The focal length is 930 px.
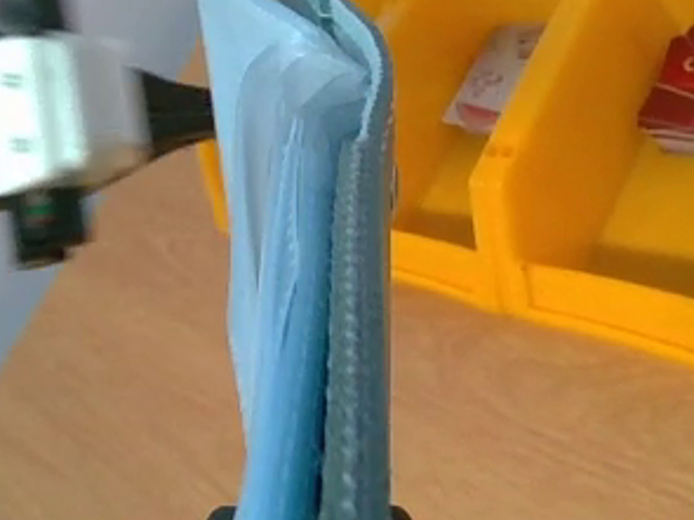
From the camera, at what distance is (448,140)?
53.6 cm

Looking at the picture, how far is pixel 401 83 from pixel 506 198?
0.141 meters

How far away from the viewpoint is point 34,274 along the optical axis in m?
0.861

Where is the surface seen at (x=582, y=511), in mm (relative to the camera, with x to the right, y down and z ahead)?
(96, 103, 388)

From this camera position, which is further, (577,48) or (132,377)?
(132,377)

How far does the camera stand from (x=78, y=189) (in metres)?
0.320

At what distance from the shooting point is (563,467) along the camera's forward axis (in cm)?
40.3

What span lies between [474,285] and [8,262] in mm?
556

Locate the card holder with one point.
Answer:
(297, 260)

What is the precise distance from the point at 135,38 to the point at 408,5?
1.471 feet

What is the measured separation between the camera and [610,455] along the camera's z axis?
391 millimetres

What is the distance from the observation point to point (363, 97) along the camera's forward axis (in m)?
0.093

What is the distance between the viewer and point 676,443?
1.234 feet

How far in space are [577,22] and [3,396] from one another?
0.554 metres

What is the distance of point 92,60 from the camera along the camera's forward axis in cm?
27.5

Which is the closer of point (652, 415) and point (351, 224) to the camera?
point (351, 224)

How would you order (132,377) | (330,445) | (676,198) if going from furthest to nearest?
(132,377), (676,198), (330,445)

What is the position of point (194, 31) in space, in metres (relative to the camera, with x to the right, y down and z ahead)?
(-0.153, -0.229, 0.913)
